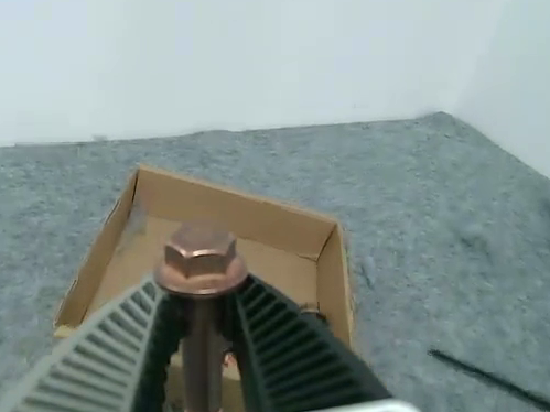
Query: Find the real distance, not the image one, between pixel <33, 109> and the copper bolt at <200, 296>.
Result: A string stretched from pixel <33, 109> to the copper bolt at <200, 296> would measure 48.3 centimetres.
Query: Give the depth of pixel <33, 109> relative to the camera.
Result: The camera depth at pixel <33, 109> is 51.2 centimetres.
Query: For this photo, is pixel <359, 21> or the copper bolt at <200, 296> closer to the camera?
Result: Depth-wise, of pixel <359, 21> and the copper bolt at <200, 296>, the nearer is the copper bolt at <200, 296>.
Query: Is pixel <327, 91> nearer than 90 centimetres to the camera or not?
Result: yes
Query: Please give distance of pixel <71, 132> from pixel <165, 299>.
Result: Straight-line distance, pixel <71, 132> to pixel <165, 299>: 50.2 centimetres.
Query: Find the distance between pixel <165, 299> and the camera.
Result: Pixel <165, 299> lies at roughly 10.6 centimetres from the camera.
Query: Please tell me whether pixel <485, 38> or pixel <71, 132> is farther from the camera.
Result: Of pixel <485, 38> and pixel <71, 132>, the one with the larger depth is pixel <485, 38>.
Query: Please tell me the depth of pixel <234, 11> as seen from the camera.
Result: The picture puts pixel <234, 11> at a depth of 55.8 centimetres.
